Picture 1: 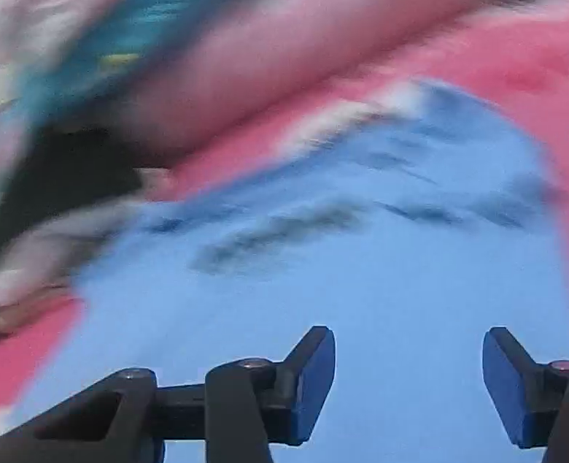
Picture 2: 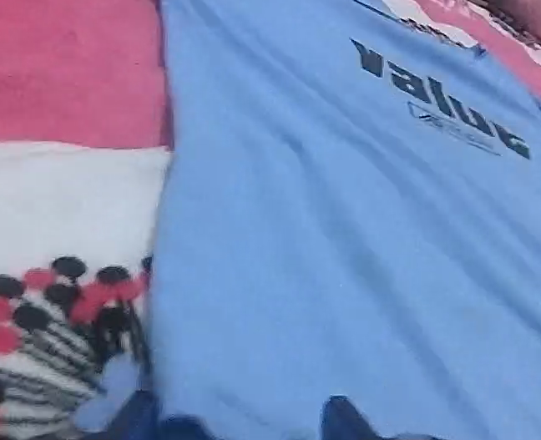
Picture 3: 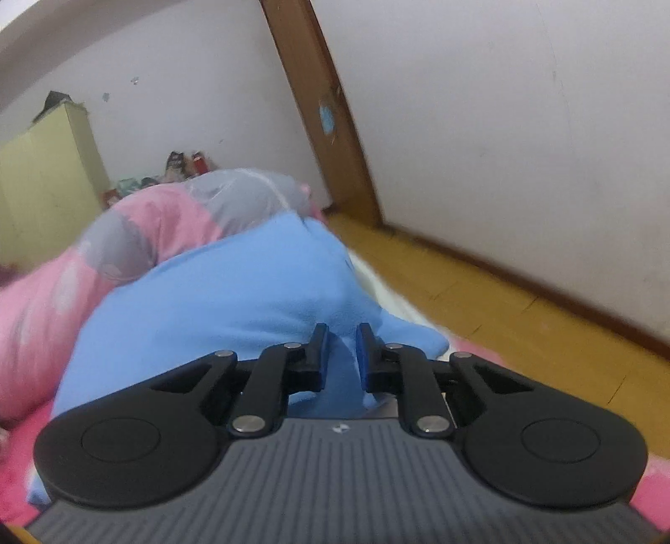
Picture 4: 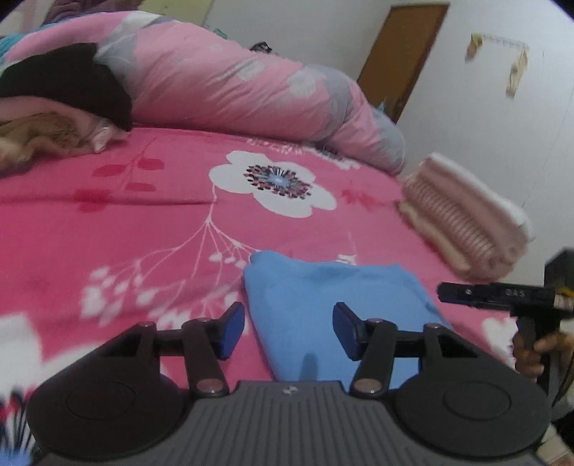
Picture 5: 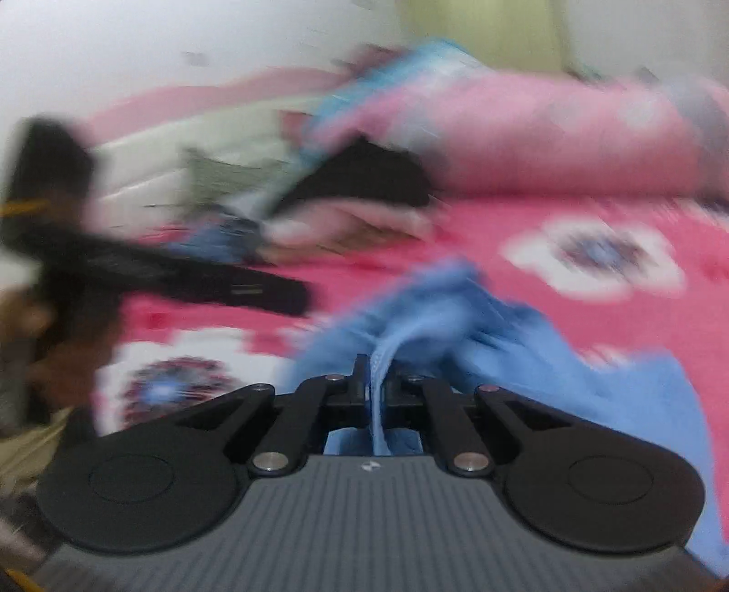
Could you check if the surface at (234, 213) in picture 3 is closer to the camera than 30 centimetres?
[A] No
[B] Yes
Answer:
A
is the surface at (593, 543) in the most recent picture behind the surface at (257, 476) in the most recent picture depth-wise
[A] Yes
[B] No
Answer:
B
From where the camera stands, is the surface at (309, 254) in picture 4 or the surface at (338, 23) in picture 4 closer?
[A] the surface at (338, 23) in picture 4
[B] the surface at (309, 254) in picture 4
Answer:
B
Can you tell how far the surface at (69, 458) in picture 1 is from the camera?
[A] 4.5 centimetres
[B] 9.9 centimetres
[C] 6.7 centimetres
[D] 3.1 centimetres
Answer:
C
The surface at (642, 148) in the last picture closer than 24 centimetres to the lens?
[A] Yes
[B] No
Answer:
B
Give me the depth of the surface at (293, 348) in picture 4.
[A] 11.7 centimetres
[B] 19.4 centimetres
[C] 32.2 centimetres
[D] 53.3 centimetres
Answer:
B
